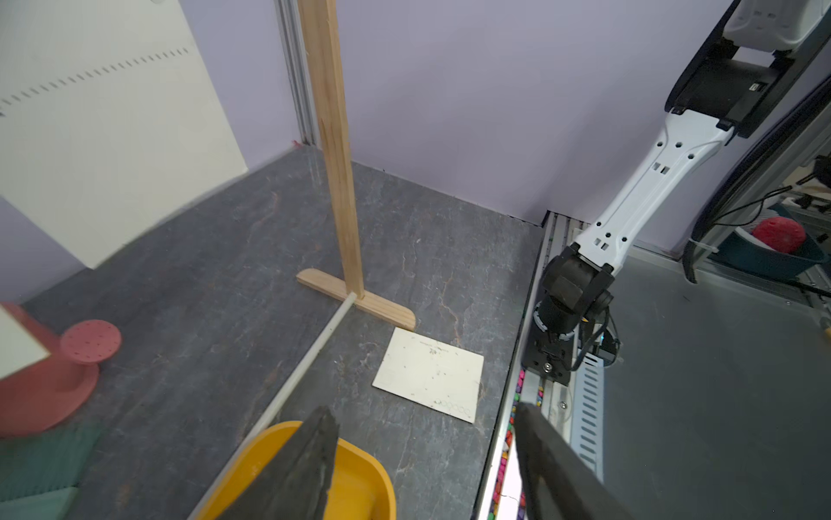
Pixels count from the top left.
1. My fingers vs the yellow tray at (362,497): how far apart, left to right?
left by 6.2 centimetres
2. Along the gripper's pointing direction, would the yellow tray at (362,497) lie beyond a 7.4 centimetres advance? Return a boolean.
true
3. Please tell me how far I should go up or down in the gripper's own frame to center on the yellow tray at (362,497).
down by 27.5 centimetres
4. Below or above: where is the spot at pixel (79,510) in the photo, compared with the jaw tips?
below
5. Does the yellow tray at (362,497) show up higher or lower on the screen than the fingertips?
lower
